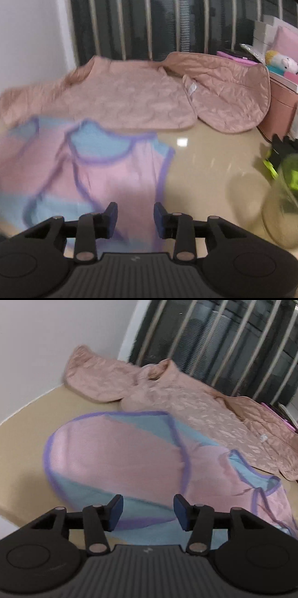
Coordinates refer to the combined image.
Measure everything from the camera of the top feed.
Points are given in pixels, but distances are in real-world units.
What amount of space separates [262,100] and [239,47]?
0.499 m

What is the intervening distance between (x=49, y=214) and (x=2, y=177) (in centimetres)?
17.2

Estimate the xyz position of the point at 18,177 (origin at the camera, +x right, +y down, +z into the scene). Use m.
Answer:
(-0.239, 0.046, 0.244)

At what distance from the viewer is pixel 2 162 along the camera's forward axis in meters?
0.280

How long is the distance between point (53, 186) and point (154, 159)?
0.534ft

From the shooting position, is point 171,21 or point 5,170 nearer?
point 5,170

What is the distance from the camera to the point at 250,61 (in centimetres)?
45.5

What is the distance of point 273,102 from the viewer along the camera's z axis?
28.5 cm

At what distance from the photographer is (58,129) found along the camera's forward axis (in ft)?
1.152

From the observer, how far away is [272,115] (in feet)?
0.965

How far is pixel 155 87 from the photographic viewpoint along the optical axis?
53.7 cm

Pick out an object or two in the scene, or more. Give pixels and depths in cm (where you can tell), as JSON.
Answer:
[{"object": "clear jar", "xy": [290, 206]}, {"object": "beige counter", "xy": [205, 160], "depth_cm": 27.4}, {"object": "quilted jacket", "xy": [131, 96], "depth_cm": 47.5}]

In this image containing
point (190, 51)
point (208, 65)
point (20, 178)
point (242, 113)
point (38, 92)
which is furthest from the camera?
point (190, 51)

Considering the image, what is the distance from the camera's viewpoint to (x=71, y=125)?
35.7cm

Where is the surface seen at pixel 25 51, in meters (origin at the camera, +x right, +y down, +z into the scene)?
(-0.534, -0.458, 0.521)

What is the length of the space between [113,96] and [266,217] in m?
0.476

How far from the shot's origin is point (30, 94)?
0.581 meters

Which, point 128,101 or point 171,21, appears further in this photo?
point 171,21
